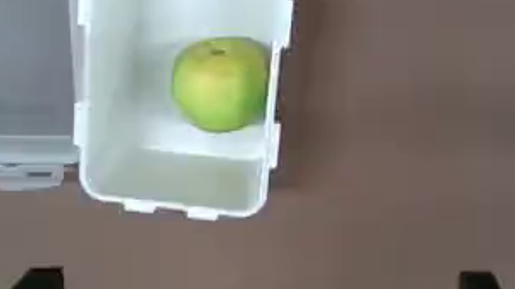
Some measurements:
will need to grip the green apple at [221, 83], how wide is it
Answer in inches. The green apple at [221, 83]: about 2.9 in.
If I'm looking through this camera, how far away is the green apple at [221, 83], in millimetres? Close to 502 mm.
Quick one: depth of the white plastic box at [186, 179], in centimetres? It's about 57.8 cm away.
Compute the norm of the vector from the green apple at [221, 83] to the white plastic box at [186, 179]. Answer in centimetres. roughly 12.1 cm
